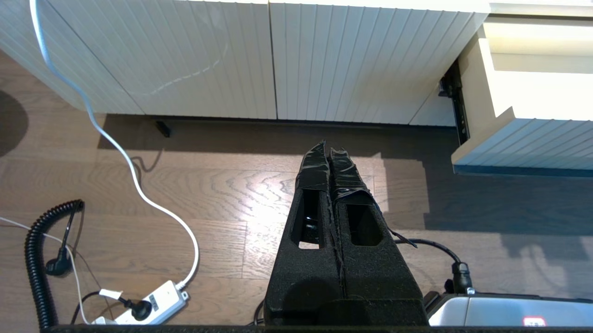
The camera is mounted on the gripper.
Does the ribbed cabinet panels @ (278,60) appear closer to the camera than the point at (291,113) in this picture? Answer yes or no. yes
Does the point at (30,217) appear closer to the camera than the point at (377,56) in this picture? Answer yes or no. no
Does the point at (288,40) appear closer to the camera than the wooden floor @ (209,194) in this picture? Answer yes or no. yes
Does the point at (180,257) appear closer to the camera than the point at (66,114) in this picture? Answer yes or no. yes
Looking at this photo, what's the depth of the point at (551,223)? around 0.737 m
